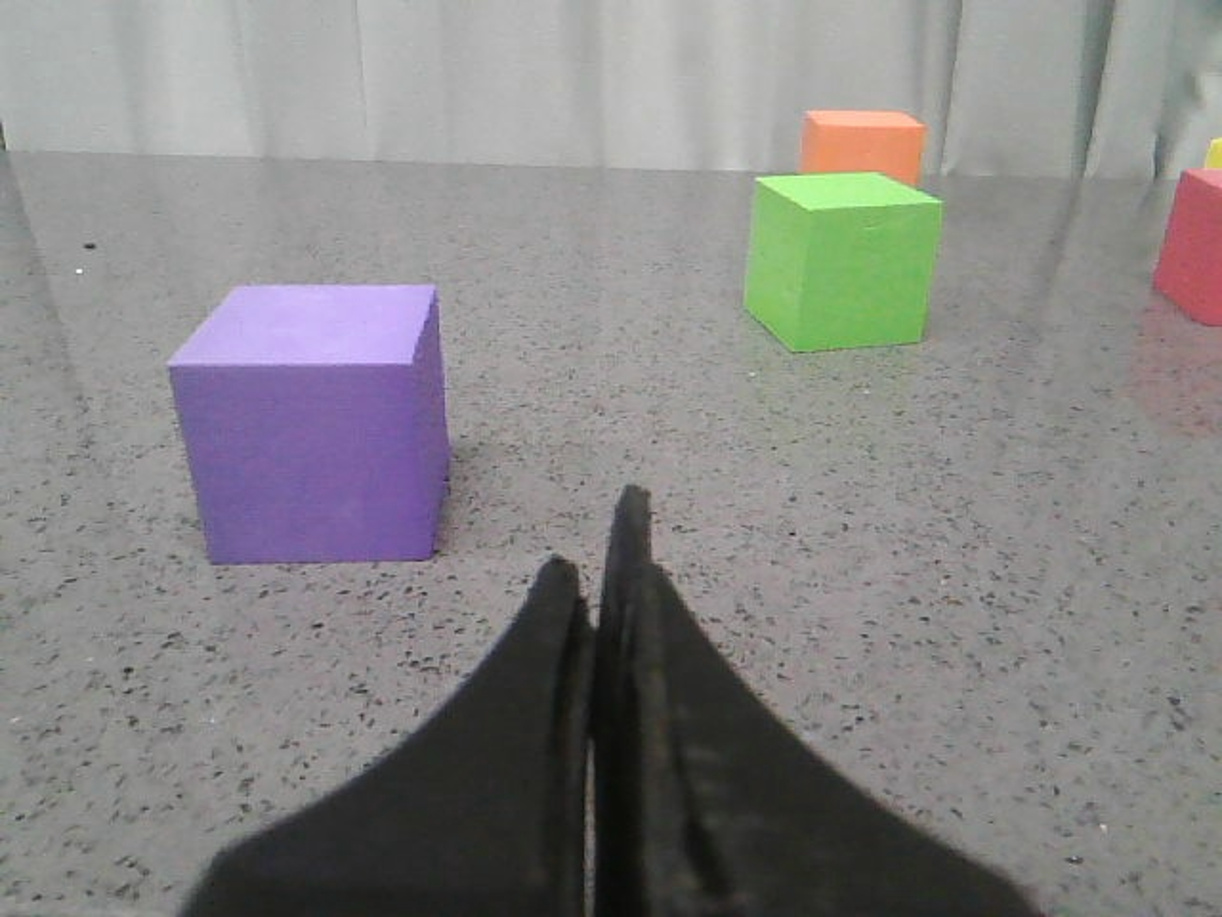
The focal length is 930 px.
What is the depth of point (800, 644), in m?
0.230
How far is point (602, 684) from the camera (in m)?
0.112
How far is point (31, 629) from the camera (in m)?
0.232
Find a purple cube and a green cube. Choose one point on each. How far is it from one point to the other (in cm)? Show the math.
Purple cube: at (308, 386), depth ≈ 23.4 cm
Green cube: at (842, 256), depth ≈ 38.4 cm
Gap across the image ≈ 18.0 cm
Depth gap = 38.4 - 23.4 = 15.0 cm
Straight-line distance = sqrt(gap across the image^2 + depth gap^2) = sqrt(18.0^2 + 15.0^2) = 23.4 cm
